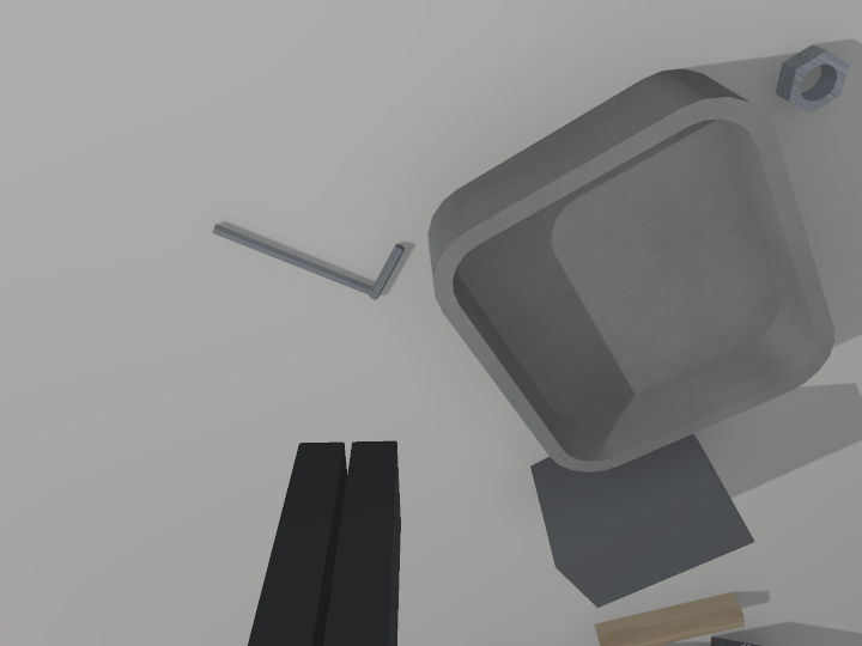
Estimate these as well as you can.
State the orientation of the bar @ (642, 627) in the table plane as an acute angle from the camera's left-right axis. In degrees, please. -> 18
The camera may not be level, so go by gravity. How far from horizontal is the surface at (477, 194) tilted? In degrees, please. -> 90
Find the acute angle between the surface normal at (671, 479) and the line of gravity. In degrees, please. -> 90
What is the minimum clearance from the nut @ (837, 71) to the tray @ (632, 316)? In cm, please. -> 1.4
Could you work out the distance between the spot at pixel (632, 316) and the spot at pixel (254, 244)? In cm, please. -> 14.0
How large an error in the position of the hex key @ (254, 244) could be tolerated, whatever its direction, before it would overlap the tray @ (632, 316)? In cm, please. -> 0.8
